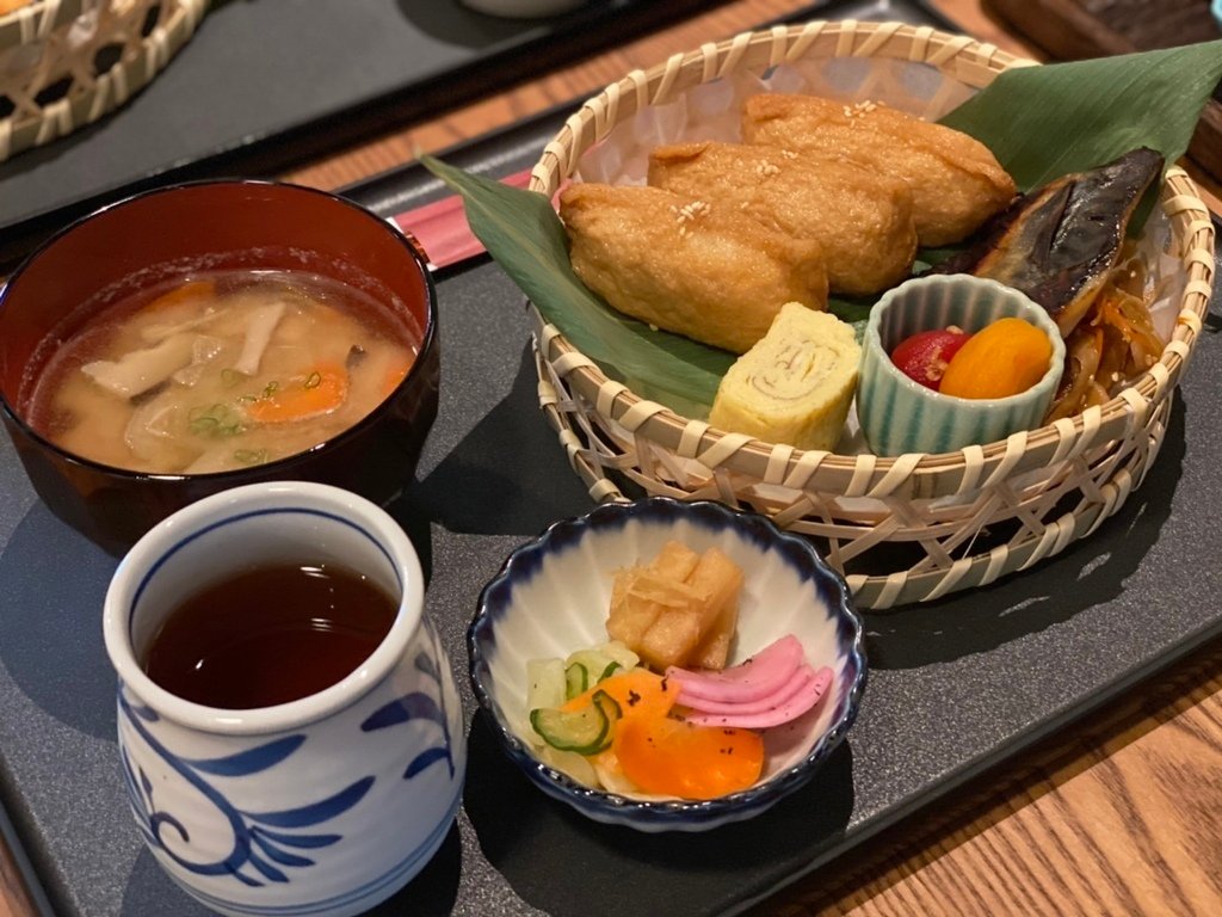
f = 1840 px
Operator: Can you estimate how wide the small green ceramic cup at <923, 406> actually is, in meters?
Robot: About 0.059m
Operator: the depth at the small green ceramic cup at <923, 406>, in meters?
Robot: About 0.500m
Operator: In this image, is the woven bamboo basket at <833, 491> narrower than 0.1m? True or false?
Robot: False
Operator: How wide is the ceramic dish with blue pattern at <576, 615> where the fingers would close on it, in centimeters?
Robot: About 10.5cm
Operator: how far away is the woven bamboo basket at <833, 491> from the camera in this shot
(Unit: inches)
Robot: About 18.9in
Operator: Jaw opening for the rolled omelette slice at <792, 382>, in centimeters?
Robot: About 3.5cm
